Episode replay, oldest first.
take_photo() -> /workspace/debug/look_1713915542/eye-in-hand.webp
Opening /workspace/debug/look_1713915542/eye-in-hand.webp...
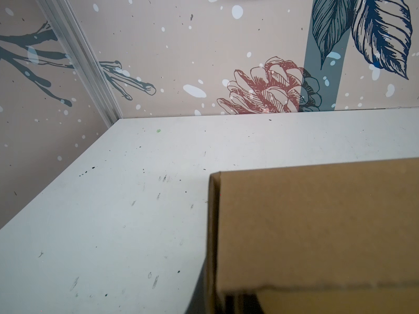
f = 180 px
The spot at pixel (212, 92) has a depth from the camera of 48.3 cm.
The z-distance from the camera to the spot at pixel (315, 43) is 37.0 cm.
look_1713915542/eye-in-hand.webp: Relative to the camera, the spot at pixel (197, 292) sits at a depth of 6.7 cm.
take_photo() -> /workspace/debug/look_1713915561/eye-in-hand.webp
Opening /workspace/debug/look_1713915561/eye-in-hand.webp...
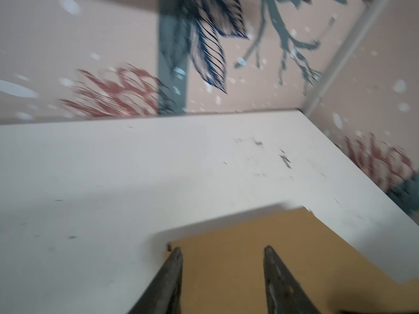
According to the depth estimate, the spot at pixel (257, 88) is 63.0 cm from the camera.
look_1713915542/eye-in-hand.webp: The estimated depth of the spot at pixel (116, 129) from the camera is 49.7 cm.
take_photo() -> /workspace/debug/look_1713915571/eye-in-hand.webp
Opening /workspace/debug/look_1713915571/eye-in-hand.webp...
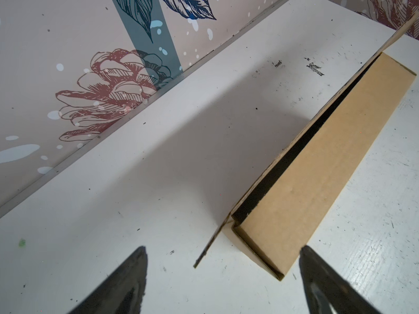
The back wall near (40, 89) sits 30.8 cm from the camera.
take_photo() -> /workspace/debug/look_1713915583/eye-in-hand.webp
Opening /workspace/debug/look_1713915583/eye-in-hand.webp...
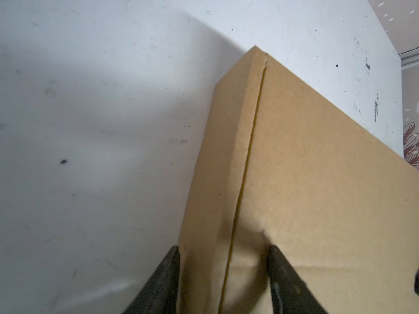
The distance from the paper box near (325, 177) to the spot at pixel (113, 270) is 14.1 cm.
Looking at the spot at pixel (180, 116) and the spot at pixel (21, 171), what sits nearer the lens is the spot at pixel (21, 171).
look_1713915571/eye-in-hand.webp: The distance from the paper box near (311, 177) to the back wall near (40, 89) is 41.7 cm.
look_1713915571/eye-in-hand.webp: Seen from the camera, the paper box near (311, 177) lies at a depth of 15.4 cm.
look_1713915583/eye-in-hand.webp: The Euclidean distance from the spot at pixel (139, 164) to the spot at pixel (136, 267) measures 5.6 cm.
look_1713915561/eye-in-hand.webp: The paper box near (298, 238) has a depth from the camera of 29.5 cm.
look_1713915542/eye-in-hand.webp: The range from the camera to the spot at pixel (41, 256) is 25.7 cm.
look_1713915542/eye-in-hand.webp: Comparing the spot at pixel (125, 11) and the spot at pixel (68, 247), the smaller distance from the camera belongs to the spot at pixel (68, 247).
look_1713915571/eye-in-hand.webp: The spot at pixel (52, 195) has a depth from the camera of 35.0 cm.
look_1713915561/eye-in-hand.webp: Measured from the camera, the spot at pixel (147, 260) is 28.2 cm away.
